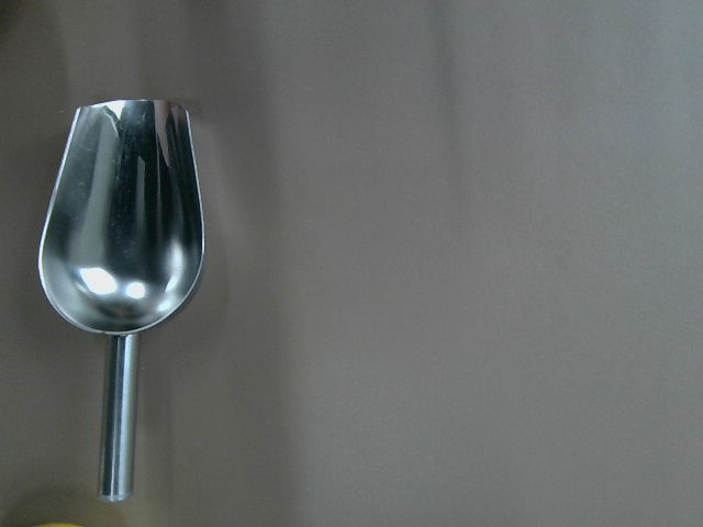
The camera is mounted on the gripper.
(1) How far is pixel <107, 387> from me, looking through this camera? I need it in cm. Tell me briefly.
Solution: The depth of pixel <107, 387> is 29.6 centimetres.
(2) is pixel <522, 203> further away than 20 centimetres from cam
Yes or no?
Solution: yes
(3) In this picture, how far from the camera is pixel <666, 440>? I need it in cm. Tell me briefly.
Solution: In camera coordinates, pixel <666, 440> has a depth of 33.7 centimetres.
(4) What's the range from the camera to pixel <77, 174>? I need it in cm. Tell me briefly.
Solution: Pixel <77, 174> sits 31.0 centimetres from the camera.
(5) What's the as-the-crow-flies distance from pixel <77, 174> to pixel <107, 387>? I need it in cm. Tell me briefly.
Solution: Going straight from pixel <77, 174> to pixel <107, 387> covers 13.0 centimetres.
